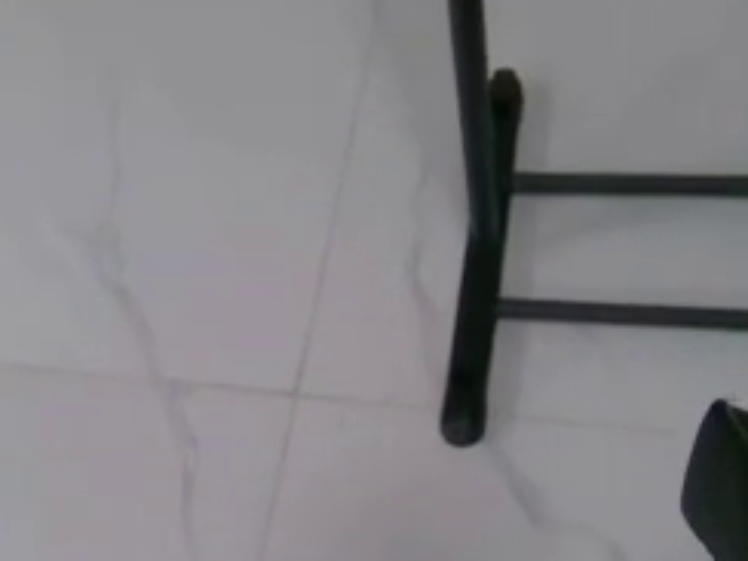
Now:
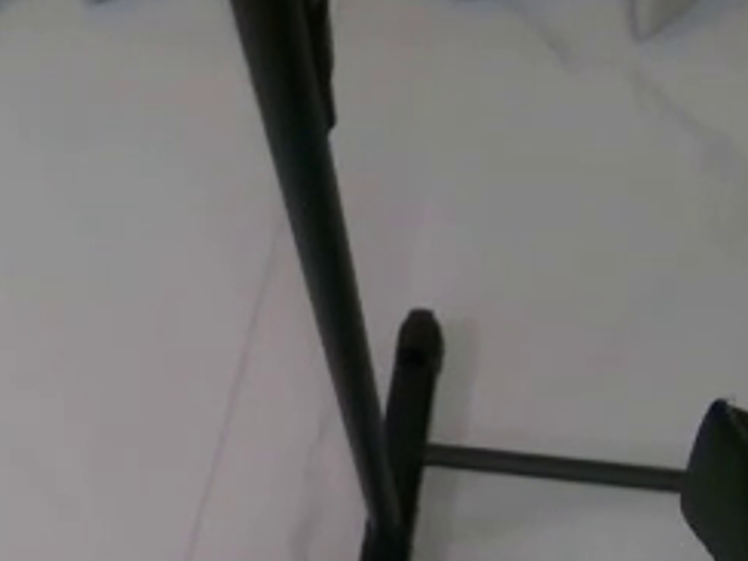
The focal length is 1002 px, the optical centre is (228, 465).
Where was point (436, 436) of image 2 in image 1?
[522, 167]
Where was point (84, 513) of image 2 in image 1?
[229, 256]
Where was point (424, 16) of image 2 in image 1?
out of view
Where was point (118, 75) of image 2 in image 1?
out of view
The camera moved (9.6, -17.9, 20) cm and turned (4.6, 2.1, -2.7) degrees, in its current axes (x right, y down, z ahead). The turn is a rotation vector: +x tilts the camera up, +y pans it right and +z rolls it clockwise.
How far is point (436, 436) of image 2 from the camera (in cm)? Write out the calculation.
In image 1: (522, 167)
Lens distortion: small
With the camera's turn undone = (522, 167) rotated by (-4.6, -2.1, 2.7) degrees = (489, 268)
Disparity in y = 268 - 436 = -168 px
Pixels from centre = 268 - 465 = -197 px
Depth = (focal length * move down - pixels from centre * move ahead) / disparity = (1002 * (-17.9) - (-197) * 20) / (-168) = (-17935.8 - (-3940)) / (-168) = -13995.8 / (-168) = 83.3 cm
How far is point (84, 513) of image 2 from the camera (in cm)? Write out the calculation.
In image 1: (229, 256)
Lens distortion: small
With the camera's turn undone = (229, 256) rotated by (-4.6, -2.1, 2.7) degrees = (200, 338)
Disparity in y = 338 - 513 = -175 px
Pixels from centre = 338 - 465 = -127 px
Depth = (focal length * move down - pixels from centre * move ahead) / disparity = (1002 * (-17.9) - (-127) * 20) / (-175) = (-17935.8 - (-2540)) / (-175) = -15395.8 / (-175) = 88.0 cm
